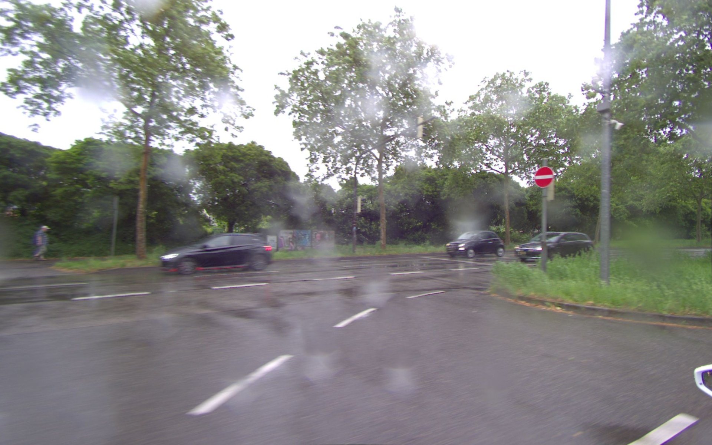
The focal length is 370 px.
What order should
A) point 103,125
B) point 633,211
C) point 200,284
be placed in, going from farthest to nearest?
point 633,211
point 103,125
point 200,284

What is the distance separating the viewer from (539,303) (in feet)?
24.6

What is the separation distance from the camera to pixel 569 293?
7526mm

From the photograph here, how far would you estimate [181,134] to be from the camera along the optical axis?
62.6 ft

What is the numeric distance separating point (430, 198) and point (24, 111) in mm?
25495

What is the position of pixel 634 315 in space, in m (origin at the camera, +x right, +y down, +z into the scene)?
(4.87, 1.52, 6.45)

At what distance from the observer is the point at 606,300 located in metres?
6.98

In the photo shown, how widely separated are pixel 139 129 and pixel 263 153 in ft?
22.7

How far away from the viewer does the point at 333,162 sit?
71.2 feet

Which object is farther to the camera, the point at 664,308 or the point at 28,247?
the point at 28,247

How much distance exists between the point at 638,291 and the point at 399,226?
24.1 meters

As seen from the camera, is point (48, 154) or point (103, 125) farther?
point (48, 154)

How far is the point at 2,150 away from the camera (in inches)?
752

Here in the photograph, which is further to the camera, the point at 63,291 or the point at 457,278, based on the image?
the point at 63,291

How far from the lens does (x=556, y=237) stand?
10540 millimetres

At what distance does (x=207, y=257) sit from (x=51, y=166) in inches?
484

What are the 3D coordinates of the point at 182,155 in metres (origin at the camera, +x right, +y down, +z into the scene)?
(-10.31, -3.92, 21.34)

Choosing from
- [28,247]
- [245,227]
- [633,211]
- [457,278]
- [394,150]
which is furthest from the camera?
[633,211]

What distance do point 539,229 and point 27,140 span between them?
4943cm

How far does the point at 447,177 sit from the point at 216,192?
16.8m

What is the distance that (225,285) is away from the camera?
967cm

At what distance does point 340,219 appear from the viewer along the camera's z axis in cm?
3032

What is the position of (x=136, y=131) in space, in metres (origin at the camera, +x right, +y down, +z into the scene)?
(-10.67, -4.31, 17.54)
